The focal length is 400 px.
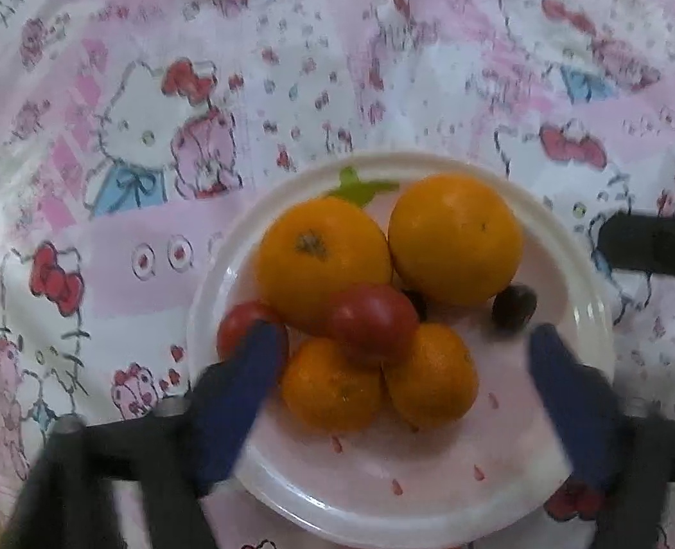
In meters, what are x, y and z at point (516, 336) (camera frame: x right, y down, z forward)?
(0.088, 0.033, 0.184)

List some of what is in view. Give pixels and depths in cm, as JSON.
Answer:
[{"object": "red tomato", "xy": [374, 326], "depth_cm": 14.0}, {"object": "white plate", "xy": [496, 502], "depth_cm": 13.5}, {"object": "tabletop", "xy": [336, 24], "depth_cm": 25.0}]

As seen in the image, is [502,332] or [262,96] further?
[262,96]

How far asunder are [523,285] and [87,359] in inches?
9.12

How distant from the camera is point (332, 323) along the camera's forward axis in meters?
0.145

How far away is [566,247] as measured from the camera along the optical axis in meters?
0.180

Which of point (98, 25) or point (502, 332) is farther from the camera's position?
point (98, 25)

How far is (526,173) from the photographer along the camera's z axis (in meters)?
0.208

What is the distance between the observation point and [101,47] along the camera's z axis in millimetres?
243

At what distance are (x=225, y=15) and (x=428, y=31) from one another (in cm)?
17.0

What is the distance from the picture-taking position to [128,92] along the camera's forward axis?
24.1 centimetres

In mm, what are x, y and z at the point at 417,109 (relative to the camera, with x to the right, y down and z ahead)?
(49, -104, 232)

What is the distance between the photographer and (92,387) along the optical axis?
171 mm

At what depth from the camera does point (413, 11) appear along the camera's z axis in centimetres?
25.6

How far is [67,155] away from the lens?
215 mm

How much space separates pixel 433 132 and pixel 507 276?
10.8cm

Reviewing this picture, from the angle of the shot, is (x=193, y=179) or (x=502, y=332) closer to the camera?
(x=502, y=332)

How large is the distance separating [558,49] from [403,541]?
34.0 centimetres
